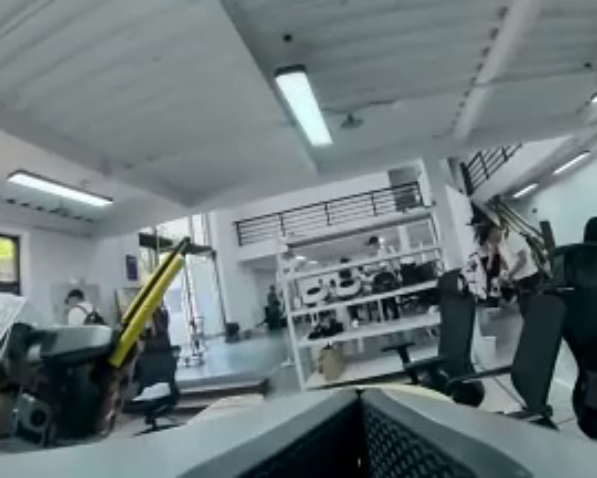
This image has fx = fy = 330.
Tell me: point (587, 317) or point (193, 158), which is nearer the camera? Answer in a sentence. In this photo, of point (587, 317) and point (193, 158), the one closer to the camera is point (587, 317).
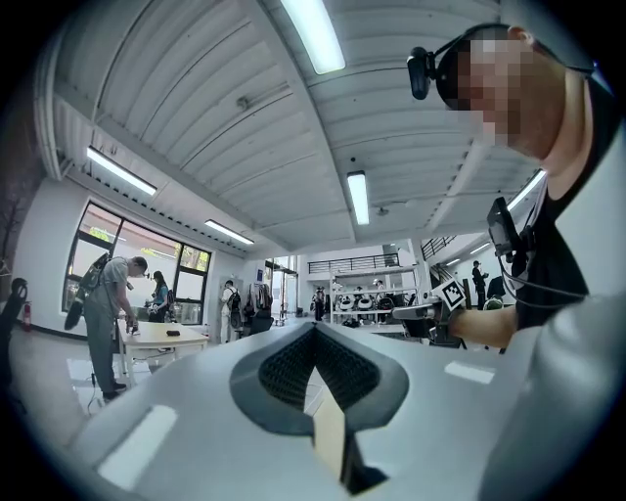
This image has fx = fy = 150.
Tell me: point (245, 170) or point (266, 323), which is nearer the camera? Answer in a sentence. In this photo, of point (245, 170) and point (266, 323), the one closer to the camera is point (245, 170).
